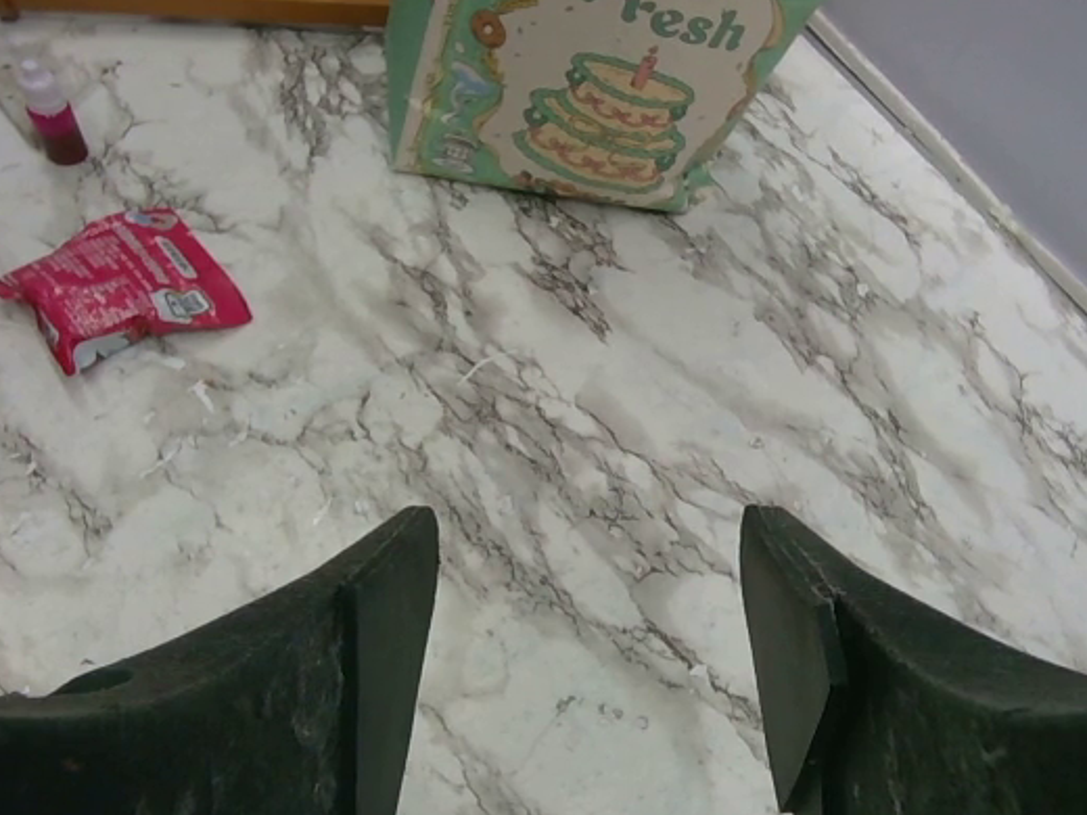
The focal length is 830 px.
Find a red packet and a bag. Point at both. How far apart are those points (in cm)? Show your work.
Red packet: pixel (132, 278), depth ~ 40.0 cm
Bag: pixel (577, 55), depth ~ 40.7 cm
Difference in the image plane ~ 24.5 cm
Depth difference = 40.7 - 40.0 = 0.7 cm
Total distance = sqrt(difference in the image plane**2 + depth difference**2) = sqrt(24.5**2 + 0.7**2) = 24.5 cm
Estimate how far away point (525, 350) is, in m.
0.455
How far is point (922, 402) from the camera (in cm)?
50.5
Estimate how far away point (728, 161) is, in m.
0.574
